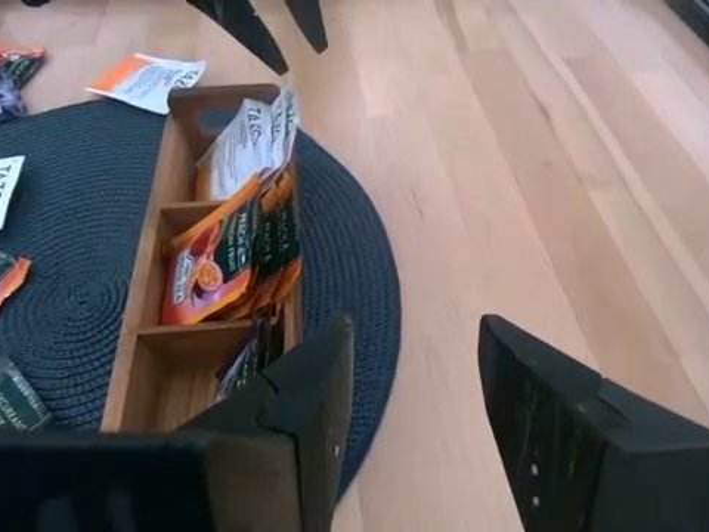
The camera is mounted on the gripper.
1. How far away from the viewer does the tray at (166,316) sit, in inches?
9.7 inches
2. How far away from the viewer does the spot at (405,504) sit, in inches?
8.8 inches
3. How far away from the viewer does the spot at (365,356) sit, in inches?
10.5 inches
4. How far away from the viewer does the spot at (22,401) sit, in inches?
10.0 inches
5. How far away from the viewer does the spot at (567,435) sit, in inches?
2.6 inches
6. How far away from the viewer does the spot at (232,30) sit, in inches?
8.6 inches
